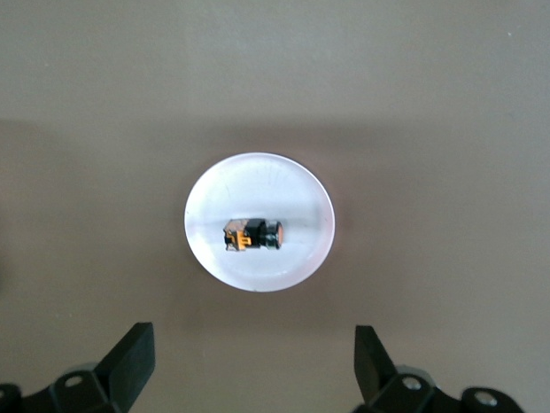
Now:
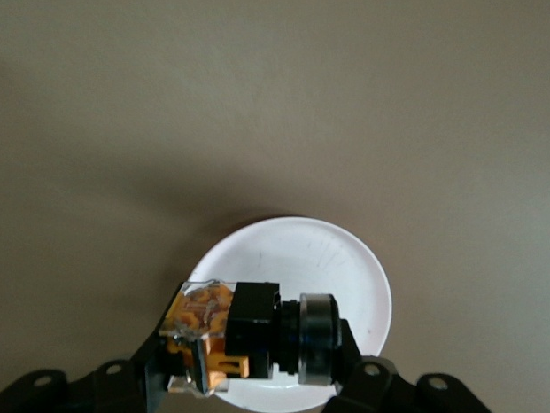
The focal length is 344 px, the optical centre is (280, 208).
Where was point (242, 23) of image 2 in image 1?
[152, 38]
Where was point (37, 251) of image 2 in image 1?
[100, 225]
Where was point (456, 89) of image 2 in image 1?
[322, 16]
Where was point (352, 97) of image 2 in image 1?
[245, 56]
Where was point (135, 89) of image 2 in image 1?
[109, 109]
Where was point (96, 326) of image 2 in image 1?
[149, 261]
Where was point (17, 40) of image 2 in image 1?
[39, 106]
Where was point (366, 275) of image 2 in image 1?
[305, 180]
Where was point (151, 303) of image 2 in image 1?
[175, 238]
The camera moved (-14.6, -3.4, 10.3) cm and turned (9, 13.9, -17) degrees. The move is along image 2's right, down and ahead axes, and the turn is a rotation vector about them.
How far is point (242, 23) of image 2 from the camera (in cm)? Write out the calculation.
In image 1: (152, 38)
Lens distortion: small
Corrected for the turn = (152, 38) rotated by (-9, -13.9, 17) degrees = (114, 44)
Shift in x = 114 − 242 = -128 px
Pixels from centre = 114 − 280 = -166 px
Depth = (focal length × move right − pixels from centre × move ahead) ÷ shift = (344 × (-14.6) − (-166) × 10.3) ÷ (-128) = (-5022.4 − (-1709.8)) ÷ (-128) = -3312.6 ÷ (-128) = 25.9 cm
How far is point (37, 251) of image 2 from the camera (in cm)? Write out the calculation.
In image 1: (100, 225)
Lens distortion: small
Corrected for the turn = (100, 225) rotated by (-9, -13.9, 17) degrees = (-31, 209)
Shift in x = -31 − 37 = -68 px
Pixels from centre = -31 − 280 = -311 px
Depth = (focal length × move right − pixels from centre × move ahead) ÷ shift = (344 × (-14.6) − (-311) × 10.3) ÷ (-68) = (-5022.4 − (-3203.3)) ÷ (-68) = -1819.1 ÷ (-68) = 26.8 cm
